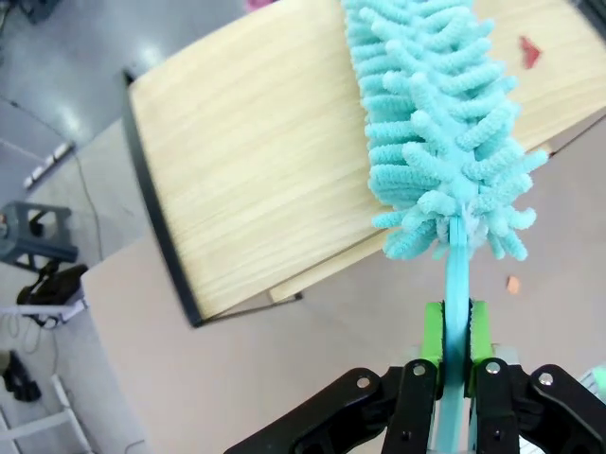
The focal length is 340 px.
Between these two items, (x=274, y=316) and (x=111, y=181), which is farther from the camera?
(x=111, y=181)

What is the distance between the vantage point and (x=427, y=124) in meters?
0.131

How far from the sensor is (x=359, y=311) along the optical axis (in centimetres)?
52.5

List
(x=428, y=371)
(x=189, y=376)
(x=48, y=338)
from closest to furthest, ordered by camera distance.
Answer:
1. (x=428, y=371)
2. (x=189, y=376)
3. (x=48, y=338)

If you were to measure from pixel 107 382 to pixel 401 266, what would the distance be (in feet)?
5.382

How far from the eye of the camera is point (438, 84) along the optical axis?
14.4cm

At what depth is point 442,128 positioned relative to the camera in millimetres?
137

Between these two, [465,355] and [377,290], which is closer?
[465,355]

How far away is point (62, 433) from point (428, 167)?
221.5cm

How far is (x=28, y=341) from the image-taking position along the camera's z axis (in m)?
1.422

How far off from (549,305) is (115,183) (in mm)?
1745

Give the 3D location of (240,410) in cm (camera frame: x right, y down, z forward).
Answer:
(-10.5, 25.4, 47.4)

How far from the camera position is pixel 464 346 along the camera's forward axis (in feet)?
0.409

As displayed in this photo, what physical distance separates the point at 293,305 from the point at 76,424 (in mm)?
1787

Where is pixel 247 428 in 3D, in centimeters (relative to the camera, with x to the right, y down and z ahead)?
(-9.6, 28.5, 47.1)

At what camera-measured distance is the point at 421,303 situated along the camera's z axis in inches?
21.23

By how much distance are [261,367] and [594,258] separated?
2.385 ft

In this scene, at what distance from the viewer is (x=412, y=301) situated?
0.539 metres

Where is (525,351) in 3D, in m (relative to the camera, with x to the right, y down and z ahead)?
(0.413, 0.204, 0.542)

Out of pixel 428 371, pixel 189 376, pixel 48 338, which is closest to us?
pixel 428 371

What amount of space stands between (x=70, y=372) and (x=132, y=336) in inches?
58.71

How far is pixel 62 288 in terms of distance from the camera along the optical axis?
139.5 cm
